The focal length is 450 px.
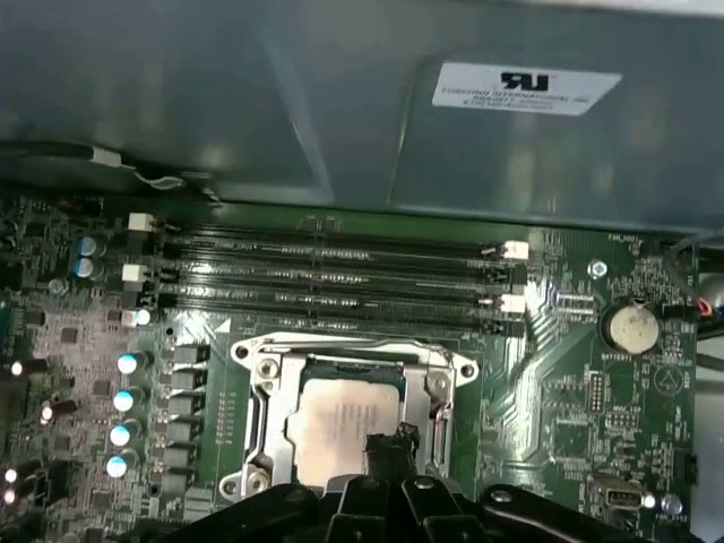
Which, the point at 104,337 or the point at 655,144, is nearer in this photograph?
the point at 655,144

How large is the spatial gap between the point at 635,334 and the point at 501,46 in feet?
0.51

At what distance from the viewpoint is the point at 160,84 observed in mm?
98

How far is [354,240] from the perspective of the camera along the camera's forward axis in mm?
191

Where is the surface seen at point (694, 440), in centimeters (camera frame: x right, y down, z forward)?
(15.0, 7.3, 19.9)

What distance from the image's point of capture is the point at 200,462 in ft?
0.61

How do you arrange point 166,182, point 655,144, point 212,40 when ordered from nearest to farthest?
point 212,40, point 655,144, point 166,182

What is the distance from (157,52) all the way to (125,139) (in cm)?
6.1

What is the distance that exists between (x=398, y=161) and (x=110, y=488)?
17.9cm

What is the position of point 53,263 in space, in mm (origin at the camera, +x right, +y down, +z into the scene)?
(-134, -6, 193)

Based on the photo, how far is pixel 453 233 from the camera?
0.19 metres

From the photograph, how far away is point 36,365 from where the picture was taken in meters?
0.19

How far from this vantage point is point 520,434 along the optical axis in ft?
0.61

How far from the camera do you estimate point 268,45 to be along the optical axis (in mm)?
78

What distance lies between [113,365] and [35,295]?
46 mm

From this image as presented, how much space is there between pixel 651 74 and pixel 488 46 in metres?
0.03

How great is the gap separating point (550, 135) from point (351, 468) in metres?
0.14

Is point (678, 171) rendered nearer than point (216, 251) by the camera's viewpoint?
Yes

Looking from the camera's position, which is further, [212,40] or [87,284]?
[87,284]

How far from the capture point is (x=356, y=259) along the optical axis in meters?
0.19

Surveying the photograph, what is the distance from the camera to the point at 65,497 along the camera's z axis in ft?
0.61

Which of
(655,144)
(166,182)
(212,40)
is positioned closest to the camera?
(212,40)

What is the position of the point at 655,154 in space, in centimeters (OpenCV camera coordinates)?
(7.3, -3.0, 10.9)
